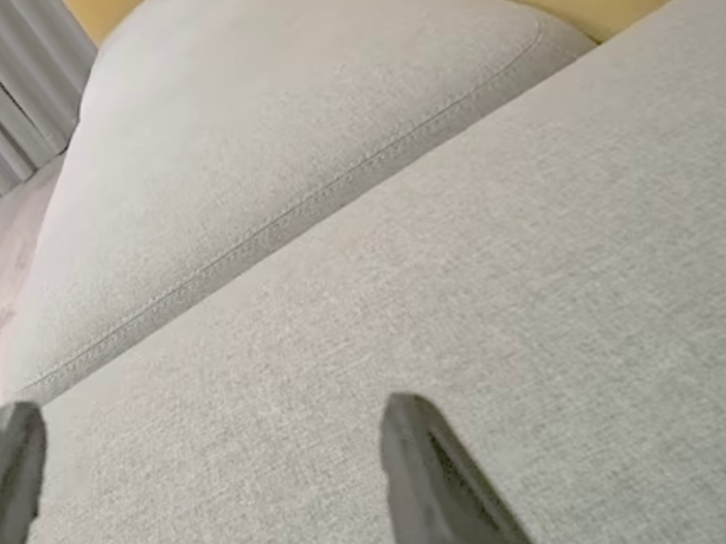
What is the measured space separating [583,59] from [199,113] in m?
0.50

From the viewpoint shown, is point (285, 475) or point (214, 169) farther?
point (214, 169)

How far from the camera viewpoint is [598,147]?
0.36 meters

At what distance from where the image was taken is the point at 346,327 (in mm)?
340

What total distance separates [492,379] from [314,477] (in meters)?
0.07

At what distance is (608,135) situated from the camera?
368mm

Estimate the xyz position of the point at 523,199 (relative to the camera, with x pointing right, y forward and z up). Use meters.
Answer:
(0.062, 0.357, 0.028)

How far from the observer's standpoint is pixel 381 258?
0.38 metres

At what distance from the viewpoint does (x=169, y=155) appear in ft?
2.66

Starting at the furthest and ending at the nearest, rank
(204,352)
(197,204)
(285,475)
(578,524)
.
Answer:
(197,204) → (204,352) → (285,475) → (578,524)

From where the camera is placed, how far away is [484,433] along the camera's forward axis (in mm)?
254

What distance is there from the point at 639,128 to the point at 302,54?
0.53 metres

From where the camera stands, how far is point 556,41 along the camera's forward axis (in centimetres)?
66.2

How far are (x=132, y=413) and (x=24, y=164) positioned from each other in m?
3.67

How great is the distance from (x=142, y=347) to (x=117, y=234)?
28.5 cm

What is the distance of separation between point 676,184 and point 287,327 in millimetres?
158

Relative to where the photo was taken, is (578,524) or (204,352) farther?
(204,352)

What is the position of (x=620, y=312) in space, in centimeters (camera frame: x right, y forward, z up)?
(7.6, 27.0, -1.3)

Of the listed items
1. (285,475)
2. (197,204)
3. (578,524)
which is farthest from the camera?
(197,204)

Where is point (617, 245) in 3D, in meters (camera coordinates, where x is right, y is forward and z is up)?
(0.083, 0.300, 0.008)

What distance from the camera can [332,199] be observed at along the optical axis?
2.110 feet

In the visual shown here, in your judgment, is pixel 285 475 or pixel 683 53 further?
pixel 683 53

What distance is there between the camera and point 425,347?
0.30m
